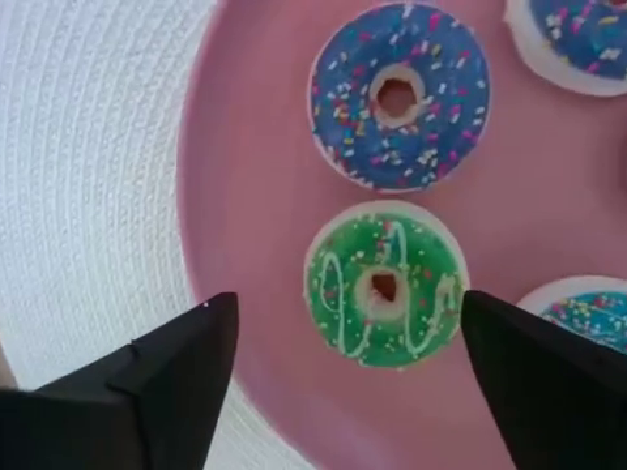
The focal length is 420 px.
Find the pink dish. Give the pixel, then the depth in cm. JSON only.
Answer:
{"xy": [247, 196], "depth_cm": 12.6}

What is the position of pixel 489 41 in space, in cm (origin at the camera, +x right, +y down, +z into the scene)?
(4.7, -5.2, 11.3)

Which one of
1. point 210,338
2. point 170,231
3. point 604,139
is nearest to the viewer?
point 210,338

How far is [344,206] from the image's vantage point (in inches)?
5.02

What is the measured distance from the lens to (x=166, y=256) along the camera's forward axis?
0.525 feet

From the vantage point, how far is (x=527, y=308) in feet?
0.401

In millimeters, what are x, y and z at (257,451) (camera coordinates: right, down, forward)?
(-21, 83, 161)

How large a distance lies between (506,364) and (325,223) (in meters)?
0.064

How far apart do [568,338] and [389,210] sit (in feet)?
0.189

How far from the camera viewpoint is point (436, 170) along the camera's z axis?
0.116 metres

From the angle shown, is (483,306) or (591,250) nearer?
(483,306)

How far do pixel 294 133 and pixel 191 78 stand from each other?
0.032 m

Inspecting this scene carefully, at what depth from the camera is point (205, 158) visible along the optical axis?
123 millimetres

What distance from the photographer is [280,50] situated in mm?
115

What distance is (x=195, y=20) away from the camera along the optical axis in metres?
0.138

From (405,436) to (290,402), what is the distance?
0.124ft

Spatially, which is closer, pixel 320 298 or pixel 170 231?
pixel 320 298

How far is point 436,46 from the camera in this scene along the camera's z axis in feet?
0.357
